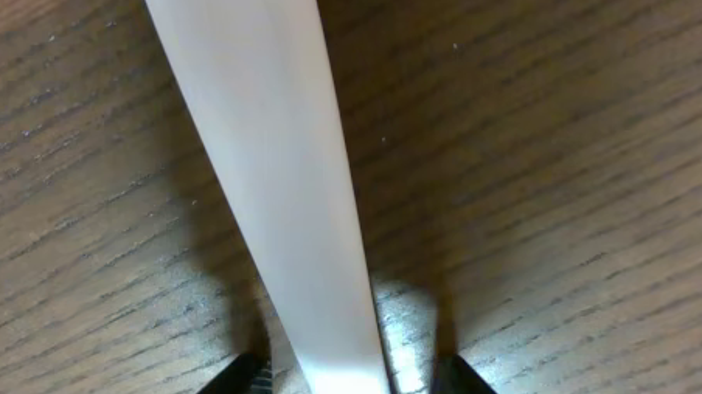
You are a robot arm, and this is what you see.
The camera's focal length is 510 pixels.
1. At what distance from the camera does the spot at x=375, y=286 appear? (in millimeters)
88 mm
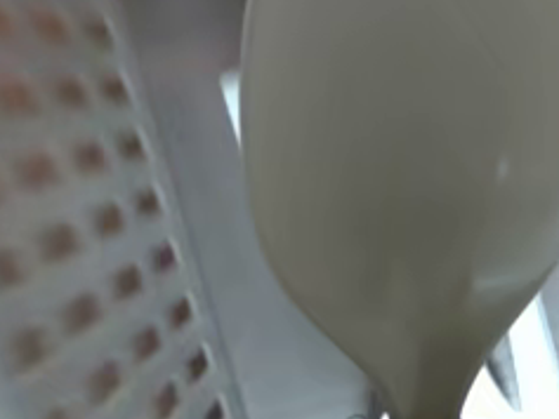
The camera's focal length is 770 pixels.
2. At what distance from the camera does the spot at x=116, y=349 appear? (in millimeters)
156 mm
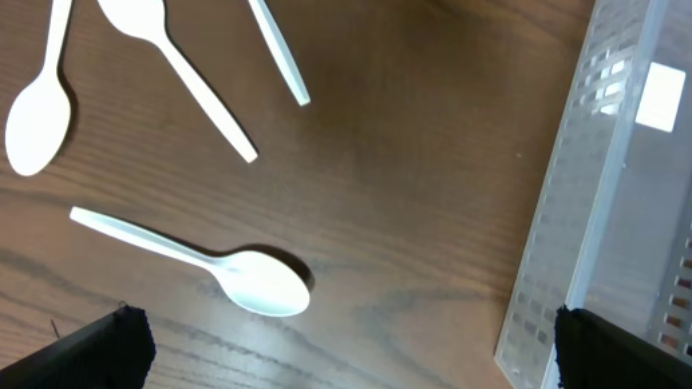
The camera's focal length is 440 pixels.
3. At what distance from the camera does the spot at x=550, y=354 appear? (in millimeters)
232 mm
